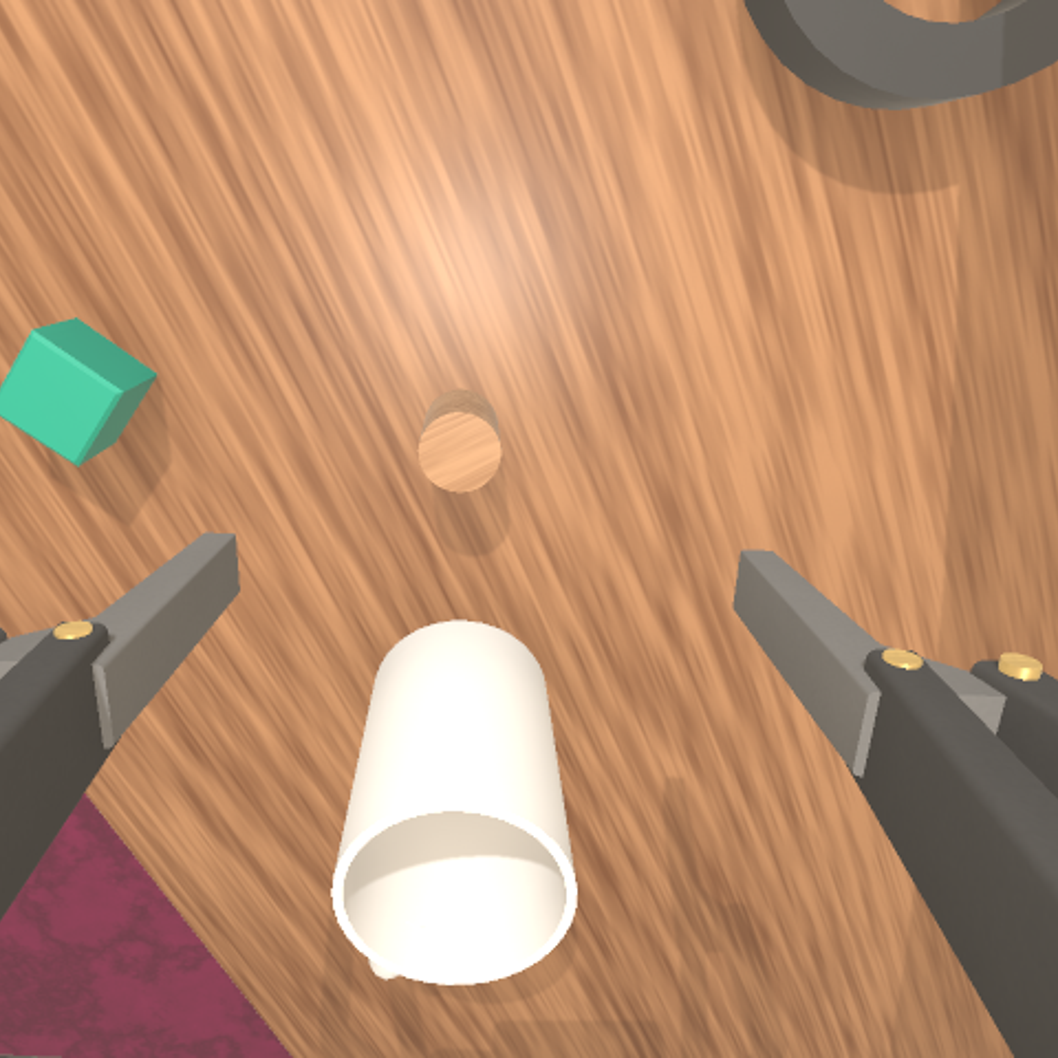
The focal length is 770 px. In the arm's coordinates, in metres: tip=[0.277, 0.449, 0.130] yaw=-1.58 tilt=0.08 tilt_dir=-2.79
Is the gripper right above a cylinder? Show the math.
Cylinder: pixel (459, 441)
Spot straight below the gripper: (481, 440)
Gap right in the picture ~ -0.007 m
Gap up in the picture ~ 0.000 m
Picture right, in the arm's axes = (cos(yaw), sin(yaw)) = (cos(-1.58), sin(-1.58)) = (-0.009, -1.000)
Picture up, in the arm's axes = (-sin(yaw), cos(yaw)) = (1.000, -0.009)
Move = gap right * picture right + gap up * picture up = -0.007 * (-0.009, -1.000) + 0.000 * (1.000, -0.009) = (0.000, 0.007) m
Target = tip + move = (0.277, 0.449) + (0.000, 0.007) = (0.277, 0.456) m
Distance to move = sqrt(0.000**2 + 0.007**2) = 0.007 m
Lined up (within 0.02 m)? 0.007 < 0.02, so yes
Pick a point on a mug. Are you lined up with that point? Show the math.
Mug: pixel (457, 867)
Spot straight below the gripper: (481, 440)
Gap right in the picture ~ -0.005 m
Gap up in the picture ~ -0.147 m
Picture right, in the arm's axes = (cos(yaw), sin(yaw)) = (cos(-1.58), sin(-1.58)) = (-0.009, -1.000)
Picture up, in the arm's axes = (-sin(yaw), cos(yaw)) = (1.000, -0.009)
Move = gap right * picture right + gap up * picture up = -0.005 * (-0.009, -1.000) + (-0.147) * (1.000, -0.009) = (-0.147, 0.006) m
Target = tip + move = (0.277, 0.449) + (-0.147, 0.006) = (0.130, 0.455) m
Distance to move = sqrt((-0.147)**2 + 0.006**2) = 0.147 m
Lined up (within 0.02 m)? 0.147 >= 0.02, so no
